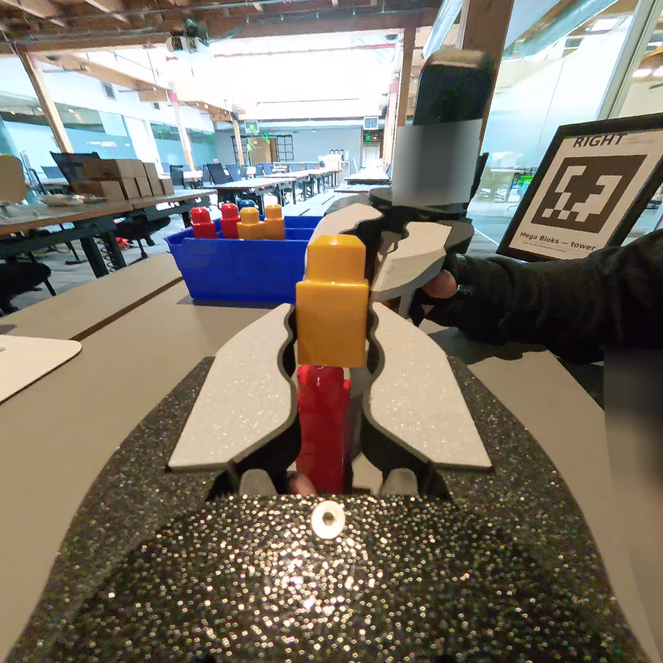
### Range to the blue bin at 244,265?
Approximately 41.5 cm

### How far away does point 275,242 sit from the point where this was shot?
Approximately 38.6 cm

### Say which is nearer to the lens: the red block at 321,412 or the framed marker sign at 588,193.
The red block

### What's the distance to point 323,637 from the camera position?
Approximately 3.8 cm

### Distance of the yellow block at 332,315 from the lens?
Approximately 12.4 cm

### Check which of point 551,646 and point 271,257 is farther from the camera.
Point 271,257

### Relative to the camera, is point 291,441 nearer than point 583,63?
Yes

